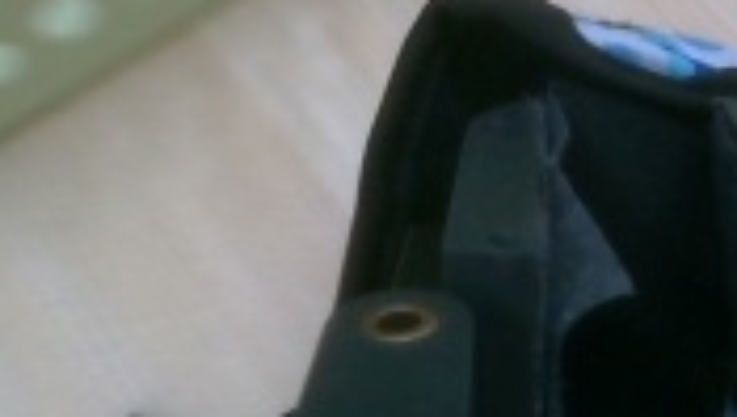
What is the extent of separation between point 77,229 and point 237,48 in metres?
0.046

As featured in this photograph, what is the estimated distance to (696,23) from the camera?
0.182 meters

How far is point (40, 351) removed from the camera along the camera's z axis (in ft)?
0.570

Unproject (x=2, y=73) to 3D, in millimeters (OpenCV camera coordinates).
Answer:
(-63, -24, 173)

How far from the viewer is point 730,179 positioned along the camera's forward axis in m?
0.087

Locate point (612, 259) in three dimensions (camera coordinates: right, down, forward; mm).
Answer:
(26, 5, 94)

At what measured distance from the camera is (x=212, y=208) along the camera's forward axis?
7.08 inches

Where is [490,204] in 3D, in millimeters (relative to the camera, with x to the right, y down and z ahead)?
(11, 0, 80)

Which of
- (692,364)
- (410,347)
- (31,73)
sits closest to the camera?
(410,347)

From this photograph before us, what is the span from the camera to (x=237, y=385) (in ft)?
0.547

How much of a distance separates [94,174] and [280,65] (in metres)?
0.040

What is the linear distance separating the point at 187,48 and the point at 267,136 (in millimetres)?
27

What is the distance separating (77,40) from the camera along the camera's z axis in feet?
0.584

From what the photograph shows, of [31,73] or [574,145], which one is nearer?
[574,145]

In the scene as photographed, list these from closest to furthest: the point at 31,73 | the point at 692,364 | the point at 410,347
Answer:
the point at 410,347, the point at 692,364, the point at 31,73

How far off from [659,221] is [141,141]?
0.391 feet

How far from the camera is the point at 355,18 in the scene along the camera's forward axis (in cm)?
19.2

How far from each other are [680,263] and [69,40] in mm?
126

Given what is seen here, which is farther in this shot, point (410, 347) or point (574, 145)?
point (574, 145)

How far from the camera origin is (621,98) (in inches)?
3.96

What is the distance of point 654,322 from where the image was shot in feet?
0.303
